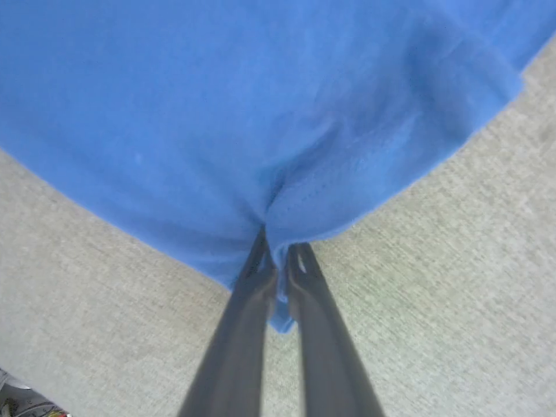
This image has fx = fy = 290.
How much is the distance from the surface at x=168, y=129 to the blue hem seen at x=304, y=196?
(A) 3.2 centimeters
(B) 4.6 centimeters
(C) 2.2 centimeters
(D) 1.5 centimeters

(B) 4.6 centimeters

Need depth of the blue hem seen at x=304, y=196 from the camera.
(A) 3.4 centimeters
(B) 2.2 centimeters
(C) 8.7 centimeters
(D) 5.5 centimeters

(C) 8.7 centimeters

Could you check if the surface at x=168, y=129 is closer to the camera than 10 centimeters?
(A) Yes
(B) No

(A) Yes

